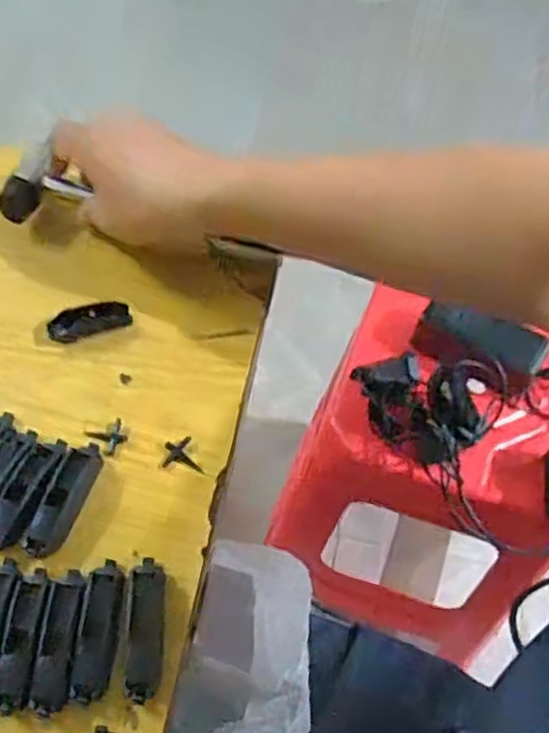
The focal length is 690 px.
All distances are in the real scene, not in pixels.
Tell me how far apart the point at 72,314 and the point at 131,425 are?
0.086 m

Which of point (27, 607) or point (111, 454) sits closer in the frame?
point (27, 607)

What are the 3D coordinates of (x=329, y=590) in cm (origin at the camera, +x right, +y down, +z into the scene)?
(7.7, 30.5, 91.1)

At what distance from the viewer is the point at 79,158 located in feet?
1.439

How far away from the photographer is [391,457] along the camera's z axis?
0.729 metres

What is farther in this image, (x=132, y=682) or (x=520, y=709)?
(x=520, y=709)

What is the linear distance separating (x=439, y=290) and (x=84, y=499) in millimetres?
216

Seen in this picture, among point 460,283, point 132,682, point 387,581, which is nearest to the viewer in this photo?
point 132,682

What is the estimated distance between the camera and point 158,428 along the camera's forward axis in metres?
0.400

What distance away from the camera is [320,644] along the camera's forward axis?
535 millimetres

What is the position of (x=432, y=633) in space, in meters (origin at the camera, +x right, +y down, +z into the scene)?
(0.213, 0.356, 0.896)

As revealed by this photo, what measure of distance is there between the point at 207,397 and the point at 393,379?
35.7cm

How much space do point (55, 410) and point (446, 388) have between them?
401mm

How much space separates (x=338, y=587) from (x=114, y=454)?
61.1 centimetres

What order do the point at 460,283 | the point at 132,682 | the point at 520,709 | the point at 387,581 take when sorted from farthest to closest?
the point at 387,581 > the point at 520,709 > the point at 460,283 > the point at 132,682

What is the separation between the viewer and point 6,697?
11.44 inches

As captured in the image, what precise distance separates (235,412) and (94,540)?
0.111 metres

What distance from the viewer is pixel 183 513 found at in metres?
0.366

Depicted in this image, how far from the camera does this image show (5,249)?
47.2 cm

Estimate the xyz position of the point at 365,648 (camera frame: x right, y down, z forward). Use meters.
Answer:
(0.076, 0.228, 0.537)

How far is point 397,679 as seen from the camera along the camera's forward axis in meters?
0.522

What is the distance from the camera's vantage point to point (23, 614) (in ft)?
1.041

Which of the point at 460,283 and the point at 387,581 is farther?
the point at 387,581
